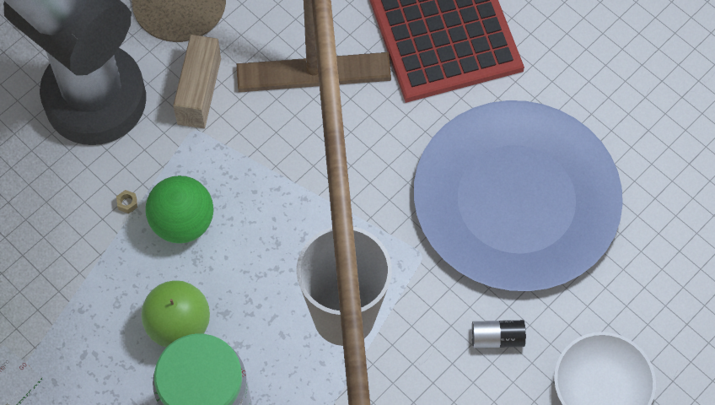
Prompt: distance camera the nut at (x=125, y=196)
(Unit: feet)
Response: The distance from the camera to the nut at (x=125, y=196) comes out to 5.0 ft.

Prompt: The spot at pixel (x=79, y=353) is how far from the camera, in feet?
Response: Seen from the camera, the spot at pixel (x=79, y=353) lies at a depth of 4.8 ft.

Prompt: From the camera, how far is the ball at (x=179, y=209), in feet?
Response: From the viewpoint of this photo, the ball at (x=179, y=209) is 4.8 ft away.

Prompt: what is distance of the plate at (x=518, y=196) to the camera
(Unit: feet)
Response: In camera coordinates, the plate at (x=518, y=196) has a depth of 5.0 ft.

